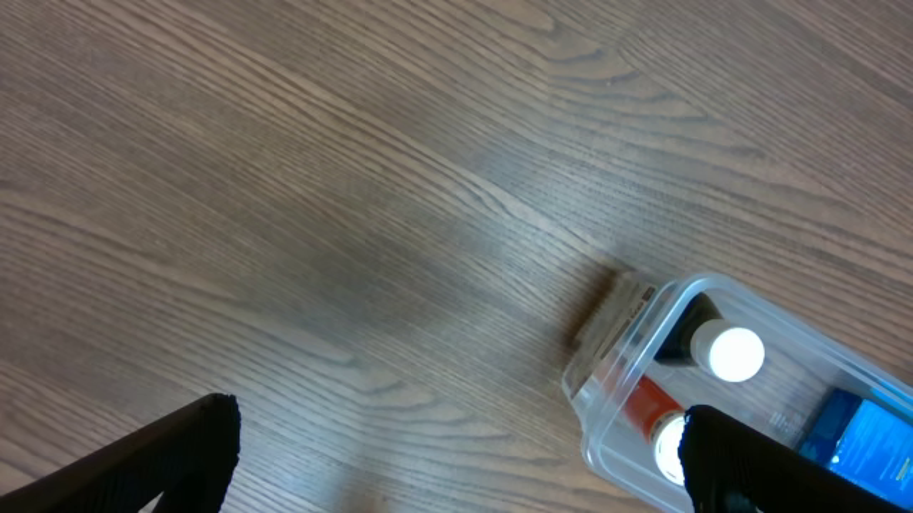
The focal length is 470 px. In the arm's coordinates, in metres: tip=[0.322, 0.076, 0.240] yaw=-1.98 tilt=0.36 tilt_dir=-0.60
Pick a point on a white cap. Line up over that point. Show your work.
White cap: at (728, 346)
Spot straight below the gripper: (433, 270)
Offset right in the image ≈ 0.151 m
Offset up in the image ≈ -0.026 m
Image right, in the arm's axes = (cos(yaw), sin(yaw)) = (cos(-1.98), sin(-1.98)) = (-0.398, -0.917)
Image up, in the arm's axes = (-sin(yaw), cos(yaw)) = (0.917, -0.398)
Move = offset right × image right + offset up × image up = 0.151 × (-0.398, -0.917) + (-0.026) × (0.917, -0.398) = (-0.084, -0.128) m
Target = tip + move = (0.322, 0.076) + (-0.084, -0.128) = (0.238, -0.052) m
Length of the move = √((-0.084)² + (-0.128)²) = 0.153 m
Lined up already (within 0.02 m)? 0.153 ≥ 0.02, so no
